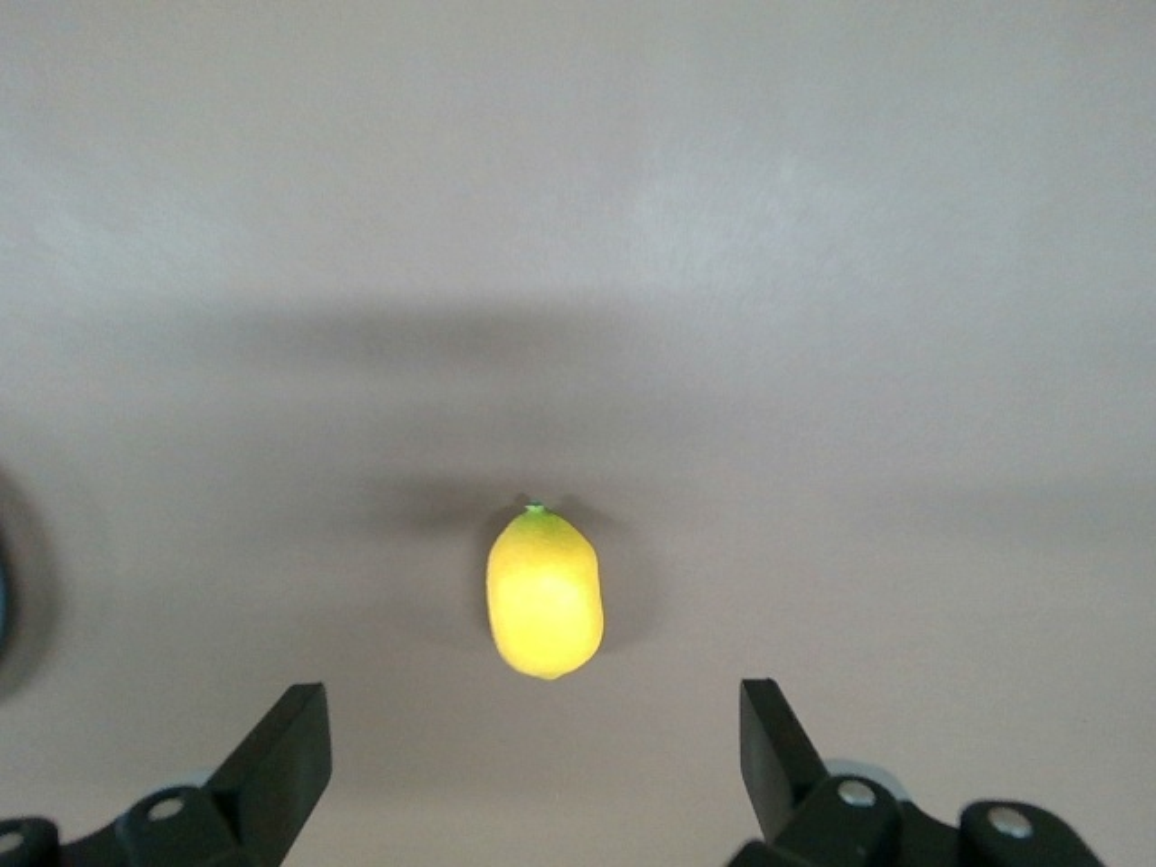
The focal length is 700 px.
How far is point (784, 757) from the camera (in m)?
0.117
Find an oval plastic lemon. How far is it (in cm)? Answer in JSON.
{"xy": [544, 595], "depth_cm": 34.2}
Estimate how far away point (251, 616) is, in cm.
41.9
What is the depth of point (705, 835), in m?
0.440
